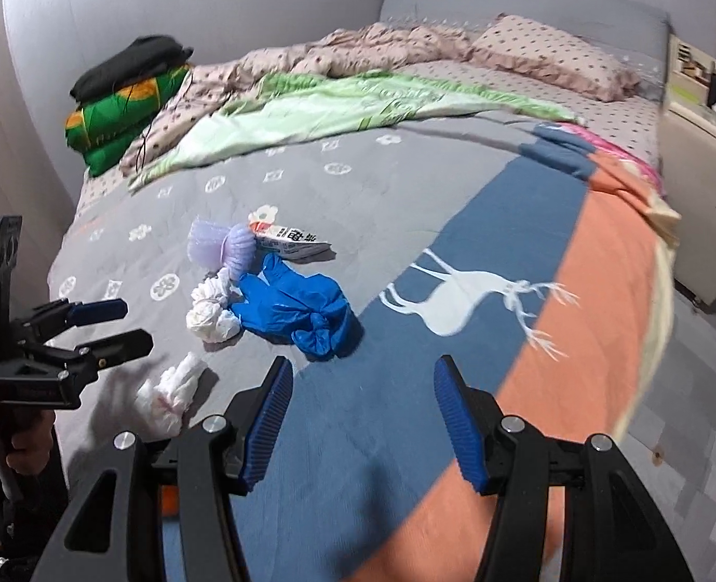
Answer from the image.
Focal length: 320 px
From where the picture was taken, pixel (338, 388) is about 9in away.
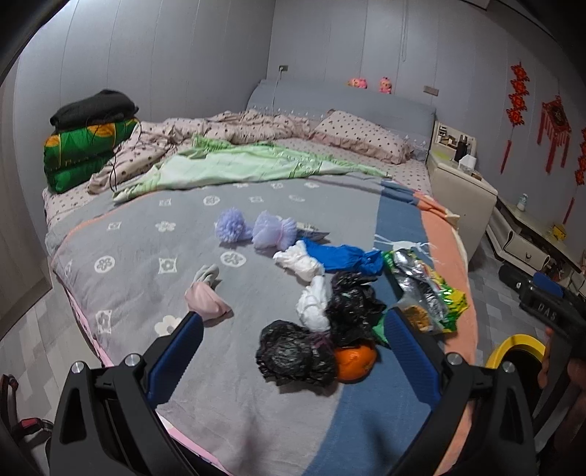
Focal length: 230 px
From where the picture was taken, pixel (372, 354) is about 8in away.
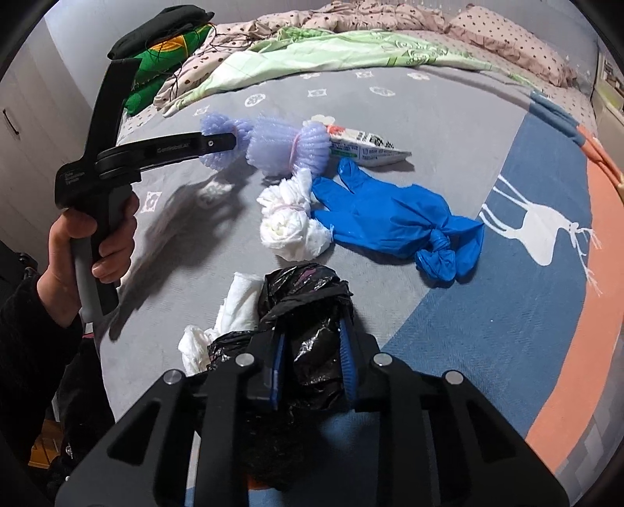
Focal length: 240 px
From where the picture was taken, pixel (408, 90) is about 12in away.
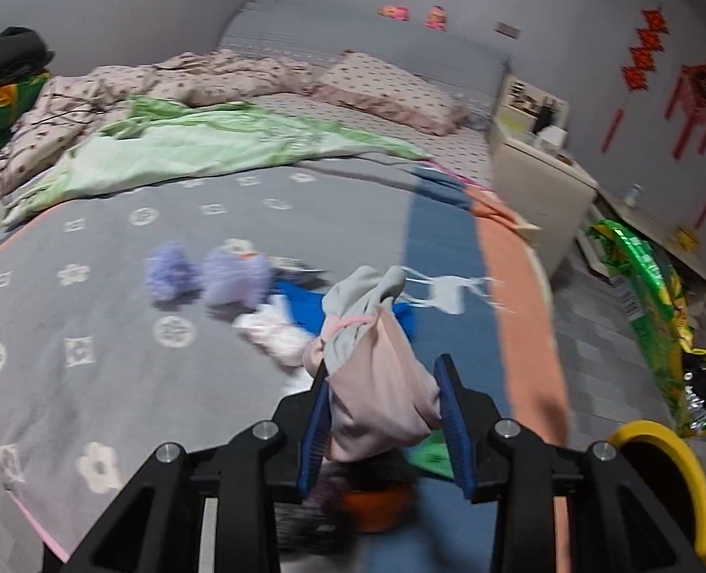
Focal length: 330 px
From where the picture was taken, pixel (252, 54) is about 71in away.
